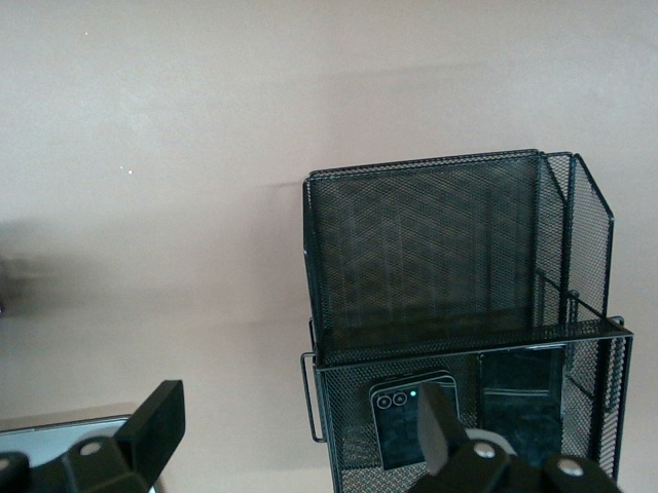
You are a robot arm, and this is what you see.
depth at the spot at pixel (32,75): 39 centimetres
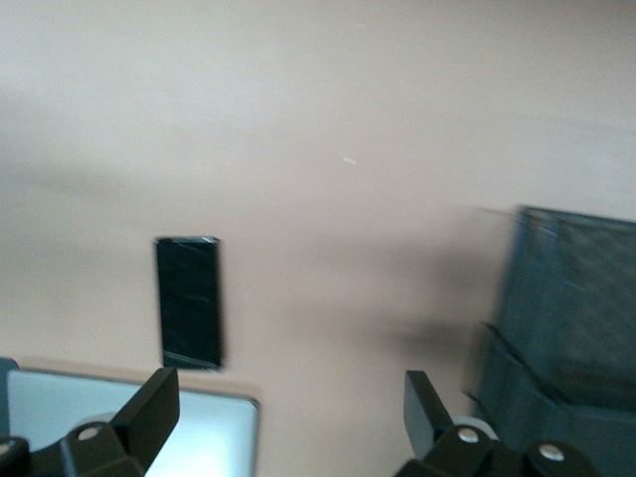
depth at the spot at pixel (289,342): 45 centimetres
